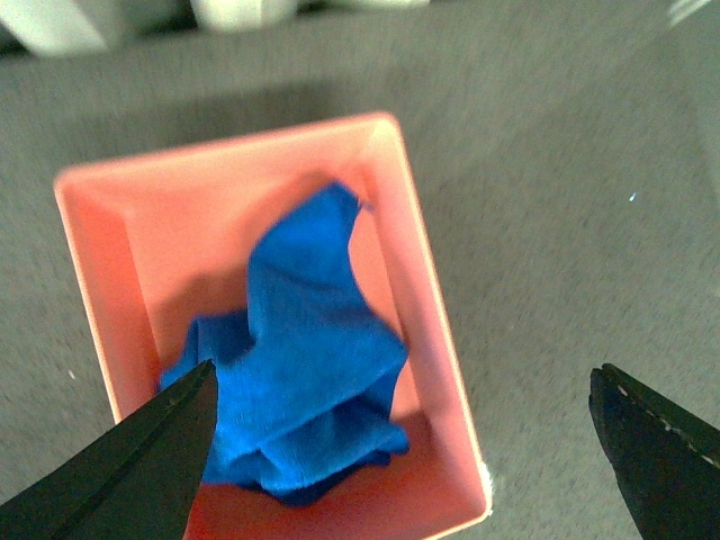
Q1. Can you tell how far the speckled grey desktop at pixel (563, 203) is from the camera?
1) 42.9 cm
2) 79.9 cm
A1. 1) 42.9 cm

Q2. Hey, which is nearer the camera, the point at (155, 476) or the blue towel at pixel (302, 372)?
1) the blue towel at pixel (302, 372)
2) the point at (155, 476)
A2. 2) the point at (155, 476)

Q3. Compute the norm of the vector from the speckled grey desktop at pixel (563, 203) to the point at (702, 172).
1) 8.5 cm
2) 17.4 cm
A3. 2) 17.4 cm

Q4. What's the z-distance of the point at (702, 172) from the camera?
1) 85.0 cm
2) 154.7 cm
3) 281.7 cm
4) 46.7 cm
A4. 4) 46.7 cm

